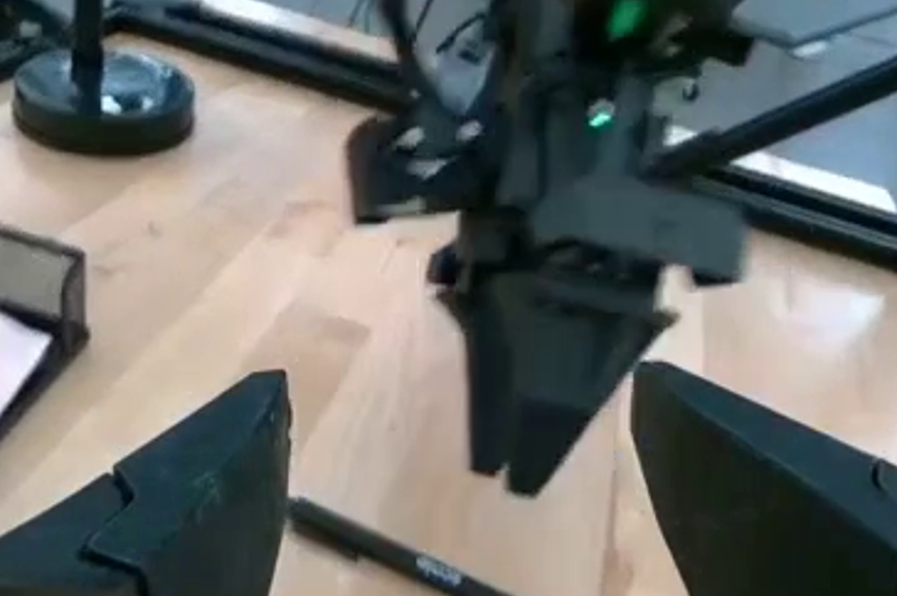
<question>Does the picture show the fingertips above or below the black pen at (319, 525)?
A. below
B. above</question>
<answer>B.</answer>
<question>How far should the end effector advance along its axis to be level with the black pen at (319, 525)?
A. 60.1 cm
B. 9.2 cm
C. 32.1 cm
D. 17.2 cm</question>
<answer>D.</answer>
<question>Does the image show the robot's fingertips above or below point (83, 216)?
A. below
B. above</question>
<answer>A.</answer>
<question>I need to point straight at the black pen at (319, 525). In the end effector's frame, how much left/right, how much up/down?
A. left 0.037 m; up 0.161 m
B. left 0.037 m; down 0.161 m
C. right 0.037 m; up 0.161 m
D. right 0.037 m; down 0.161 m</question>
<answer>B.</answer>
